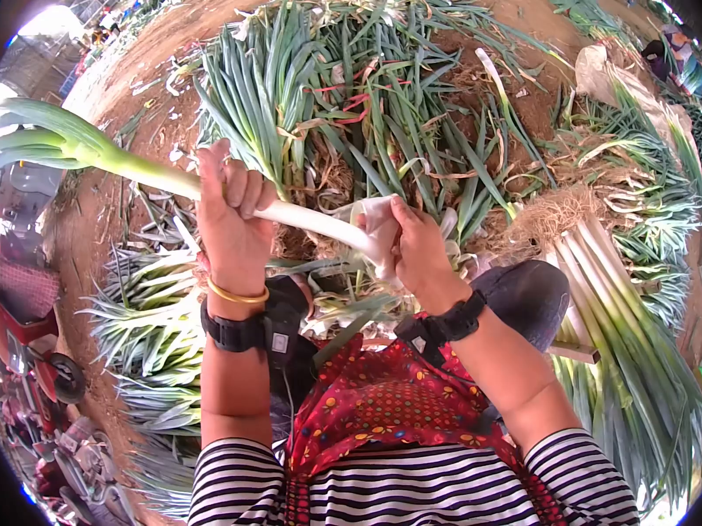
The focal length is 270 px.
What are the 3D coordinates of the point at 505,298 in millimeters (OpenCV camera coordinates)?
(262, 63, 403)

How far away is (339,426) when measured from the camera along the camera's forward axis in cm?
32.1

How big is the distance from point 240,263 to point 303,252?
0.583 meters

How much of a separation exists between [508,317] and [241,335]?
0.393 m

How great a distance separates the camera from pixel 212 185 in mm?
194

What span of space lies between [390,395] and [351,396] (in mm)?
59

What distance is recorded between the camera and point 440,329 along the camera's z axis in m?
0.289

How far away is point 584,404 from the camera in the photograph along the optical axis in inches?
13.90

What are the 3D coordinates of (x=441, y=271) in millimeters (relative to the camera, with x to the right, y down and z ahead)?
(96, 9, 274)

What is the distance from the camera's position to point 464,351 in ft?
0.875

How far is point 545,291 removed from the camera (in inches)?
13.48

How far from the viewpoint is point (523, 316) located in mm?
356

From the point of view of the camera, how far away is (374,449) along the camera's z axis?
0.217 m

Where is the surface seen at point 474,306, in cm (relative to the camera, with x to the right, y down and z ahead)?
(13.1, 4.8, 26.5)

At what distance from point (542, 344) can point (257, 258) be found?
42.4 cm

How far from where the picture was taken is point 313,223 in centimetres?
27.1

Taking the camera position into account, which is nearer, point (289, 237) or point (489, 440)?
point (489, 440)

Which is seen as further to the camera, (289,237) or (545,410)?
(289,237)

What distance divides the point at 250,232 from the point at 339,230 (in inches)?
3.73

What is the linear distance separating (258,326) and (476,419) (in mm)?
308
